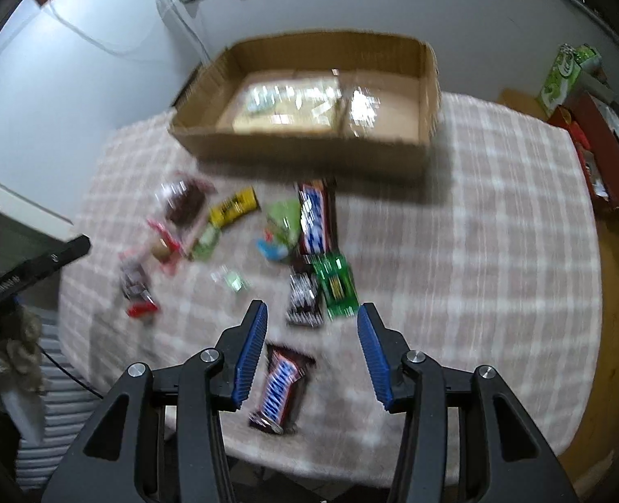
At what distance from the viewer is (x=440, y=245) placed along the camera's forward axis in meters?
0.188

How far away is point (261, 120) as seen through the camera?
21.0 centimetres

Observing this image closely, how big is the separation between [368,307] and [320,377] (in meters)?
0.100

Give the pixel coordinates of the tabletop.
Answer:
(492, 239)

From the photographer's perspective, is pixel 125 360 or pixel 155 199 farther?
pixel 155 199

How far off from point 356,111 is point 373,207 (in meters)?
0.111

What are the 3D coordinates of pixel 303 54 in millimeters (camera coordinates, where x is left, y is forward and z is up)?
(7, 243, 247)

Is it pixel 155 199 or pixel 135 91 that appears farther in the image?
pixel 135 91

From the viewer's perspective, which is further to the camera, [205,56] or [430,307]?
[205,56]

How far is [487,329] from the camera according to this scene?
15.9 cm

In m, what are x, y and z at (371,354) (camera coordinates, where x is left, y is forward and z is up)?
(-0.024, 0.092, -0.041)

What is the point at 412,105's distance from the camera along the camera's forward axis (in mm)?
221

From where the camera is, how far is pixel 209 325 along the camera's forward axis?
0.210 metres

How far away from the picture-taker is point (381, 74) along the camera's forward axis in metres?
0.238

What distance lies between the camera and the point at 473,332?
0.530 ft

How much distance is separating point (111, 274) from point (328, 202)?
0.296 metres

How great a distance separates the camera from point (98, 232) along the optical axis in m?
0.290

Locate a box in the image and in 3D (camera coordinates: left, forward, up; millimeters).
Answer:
(308, 149), at (1, 189, 81)

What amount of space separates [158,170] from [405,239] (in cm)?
31.5
